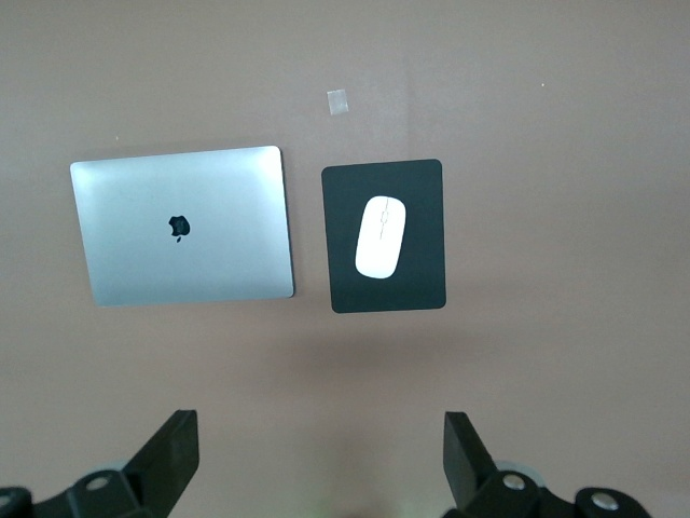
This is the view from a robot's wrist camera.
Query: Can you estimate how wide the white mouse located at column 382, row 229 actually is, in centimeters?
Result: 6.0 cm
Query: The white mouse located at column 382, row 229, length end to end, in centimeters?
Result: 11.4 cm
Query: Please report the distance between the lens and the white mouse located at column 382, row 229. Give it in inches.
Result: 22.8 in
